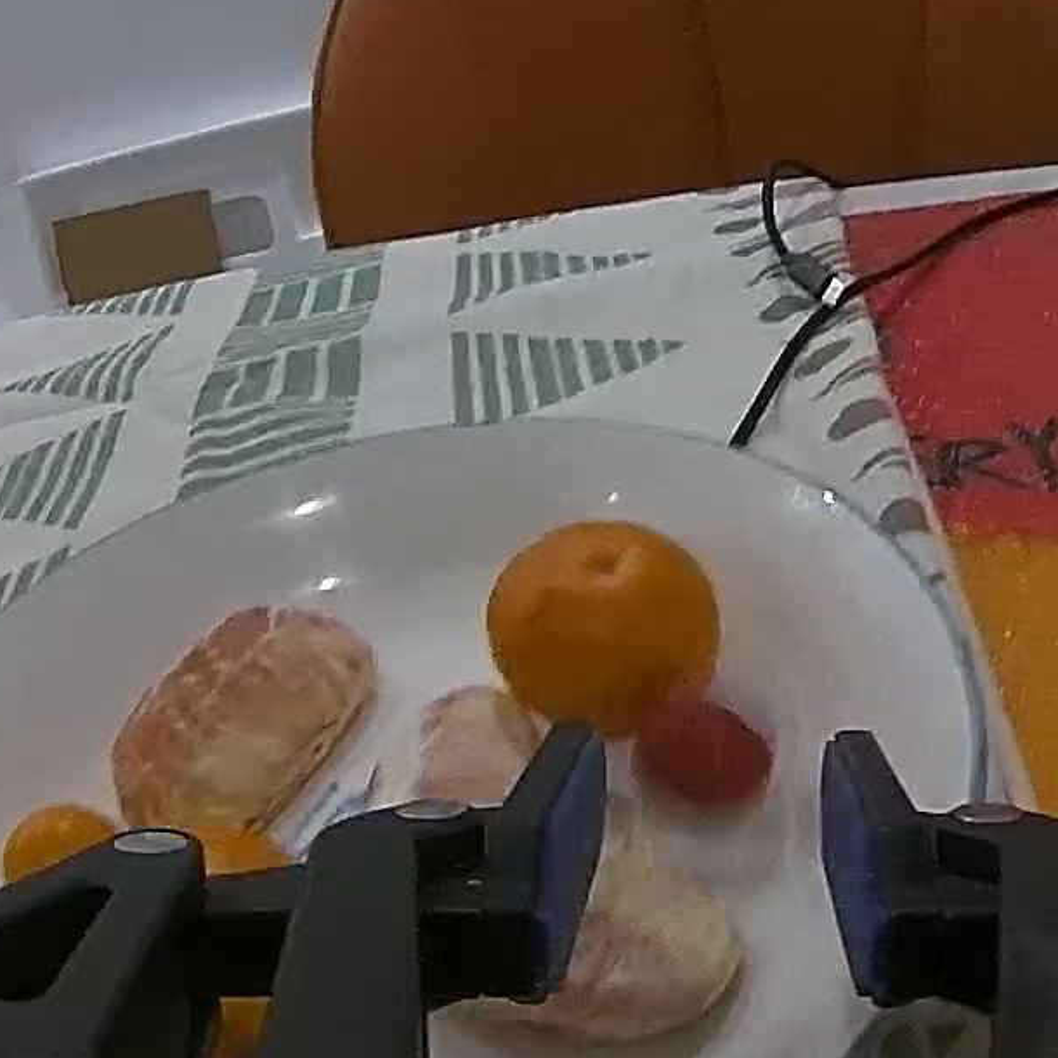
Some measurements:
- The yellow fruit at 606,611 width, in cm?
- approximately 4.2 centimeters
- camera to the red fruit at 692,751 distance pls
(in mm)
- approximately 218 millimeters
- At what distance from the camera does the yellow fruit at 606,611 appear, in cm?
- approximately 23.1 centimeters
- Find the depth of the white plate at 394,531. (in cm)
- approximately 28.1 centimeters
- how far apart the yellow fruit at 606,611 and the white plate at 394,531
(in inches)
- approximately 2.9 inches
